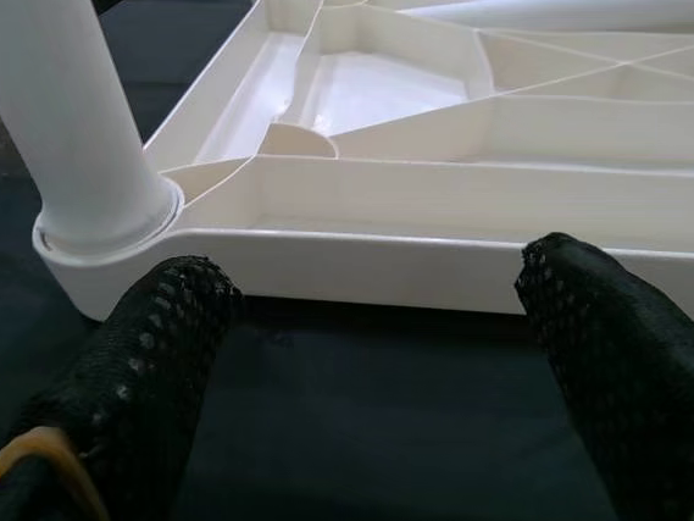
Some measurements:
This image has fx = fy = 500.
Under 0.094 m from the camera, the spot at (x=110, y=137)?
No
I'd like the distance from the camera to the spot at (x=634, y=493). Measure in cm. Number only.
6.7
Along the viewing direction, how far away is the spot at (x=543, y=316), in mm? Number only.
92
